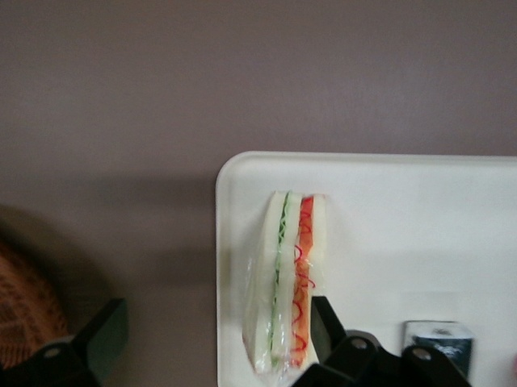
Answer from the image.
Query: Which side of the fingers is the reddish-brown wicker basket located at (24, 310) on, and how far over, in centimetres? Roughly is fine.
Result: 19cm left
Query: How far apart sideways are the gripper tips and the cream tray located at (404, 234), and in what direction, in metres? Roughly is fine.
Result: 0.15m right
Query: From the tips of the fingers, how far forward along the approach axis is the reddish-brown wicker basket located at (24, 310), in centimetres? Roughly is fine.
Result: approximately 9cm
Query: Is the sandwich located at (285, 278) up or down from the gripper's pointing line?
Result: down
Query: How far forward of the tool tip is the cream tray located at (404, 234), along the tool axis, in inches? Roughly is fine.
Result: approximately 5in
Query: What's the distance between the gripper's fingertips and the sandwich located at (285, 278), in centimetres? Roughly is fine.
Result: approximately 10cm
